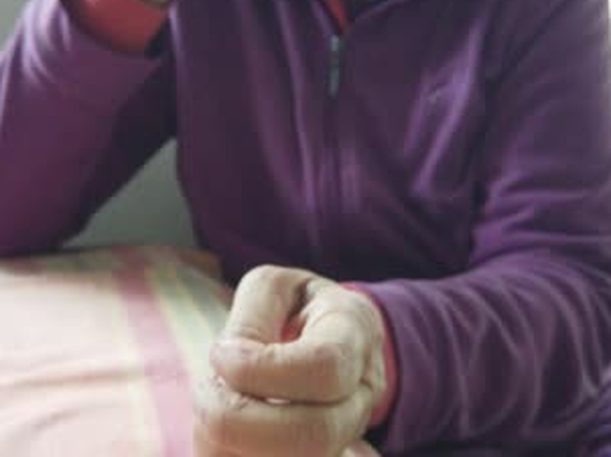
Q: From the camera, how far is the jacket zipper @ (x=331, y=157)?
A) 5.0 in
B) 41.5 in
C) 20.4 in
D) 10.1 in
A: B)
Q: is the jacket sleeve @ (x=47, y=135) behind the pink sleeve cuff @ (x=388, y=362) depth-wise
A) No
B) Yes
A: B)
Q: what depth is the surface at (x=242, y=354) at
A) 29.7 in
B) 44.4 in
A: A)
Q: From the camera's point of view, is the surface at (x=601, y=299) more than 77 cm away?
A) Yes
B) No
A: A)
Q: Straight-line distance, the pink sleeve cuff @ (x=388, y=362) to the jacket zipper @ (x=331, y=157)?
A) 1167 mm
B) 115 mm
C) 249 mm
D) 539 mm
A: C)
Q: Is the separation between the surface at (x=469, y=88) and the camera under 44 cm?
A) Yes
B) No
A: B)
